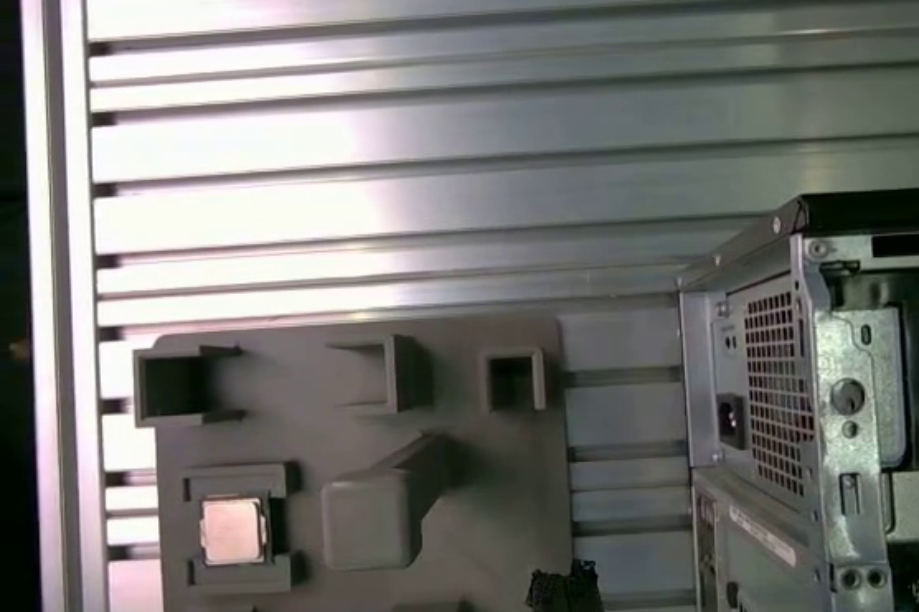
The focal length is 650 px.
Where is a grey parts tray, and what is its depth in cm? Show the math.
Position in the image: (281, 428)
Edge pixels: (161, 533), (568, 509)
Apparent span = sqrt((568 - 161)**2 + (533 - 509)**2) = 408 px
Physical span ~ 21.9 cm
Depth = focal length * physical span / apparent span = 650 * 21.9 / 408 = 34.9 cm
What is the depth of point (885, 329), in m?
0.18
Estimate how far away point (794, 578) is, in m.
0.20
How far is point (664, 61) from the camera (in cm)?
35.8
